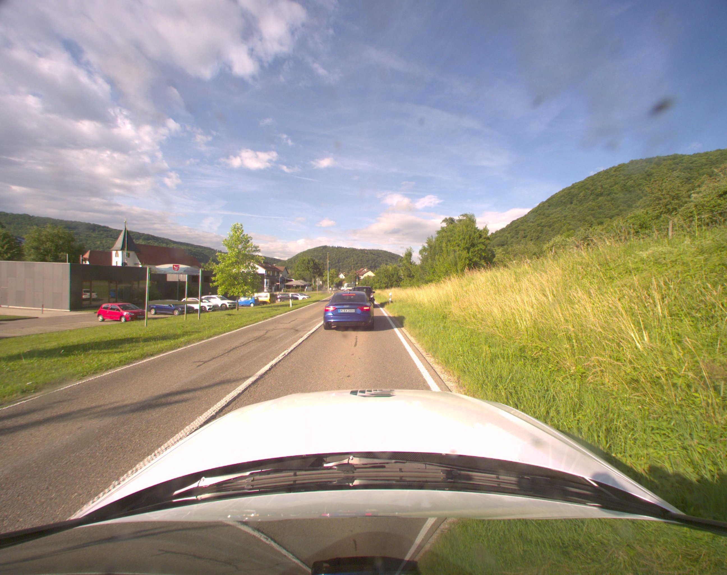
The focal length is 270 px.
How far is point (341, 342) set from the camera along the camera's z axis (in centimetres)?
750

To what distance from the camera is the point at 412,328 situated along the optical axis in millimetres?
9584

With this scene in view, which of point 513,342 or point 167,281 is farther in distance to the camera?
point 167,281

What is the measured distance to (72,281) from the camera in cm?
2858

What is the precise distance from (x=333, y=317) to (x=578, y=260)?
27.7ft

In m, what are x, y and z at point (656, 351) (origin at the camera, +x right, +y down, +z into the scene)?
(3.95, 0.89, 3.73)

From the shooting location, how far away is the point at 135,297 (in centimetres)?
3382

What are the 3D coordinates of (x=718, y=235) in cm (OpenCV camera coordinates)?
(785, -112, 611)

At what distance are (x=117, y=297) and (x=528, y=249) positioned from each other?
68602 millimetres

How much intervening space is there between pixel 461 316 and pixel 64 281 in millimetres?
39683

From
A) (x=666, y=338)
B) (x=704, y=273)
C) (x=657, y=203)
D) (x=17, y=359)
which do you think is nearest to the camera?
(x=666, y=338)

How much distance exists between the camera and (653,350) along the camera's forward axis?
3837mm

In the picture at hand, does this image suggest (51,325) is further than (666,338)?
Yes

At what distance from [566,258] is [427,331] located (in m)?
6.72

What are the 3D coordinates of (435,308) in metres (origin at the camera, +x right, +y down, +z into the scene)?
(3.29, 1.12, 13.47)

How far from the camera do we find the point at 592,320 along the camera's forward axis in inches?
181

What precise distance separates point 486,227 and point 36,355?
35.8 m

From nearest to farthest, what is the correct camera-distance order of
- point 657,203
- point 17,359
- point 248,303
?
point 17,359 → point 248,303 → point 657,203

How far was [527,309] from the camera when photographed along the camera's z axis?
6.20 meters

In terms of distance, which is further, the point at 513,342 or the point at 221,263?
the point at 221,263

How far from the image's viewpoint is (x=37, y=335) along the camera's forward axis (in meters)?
15.9

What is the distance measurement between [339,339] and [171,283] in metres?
42.9

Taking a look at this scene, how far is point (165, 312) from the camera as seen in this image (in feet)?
88.6
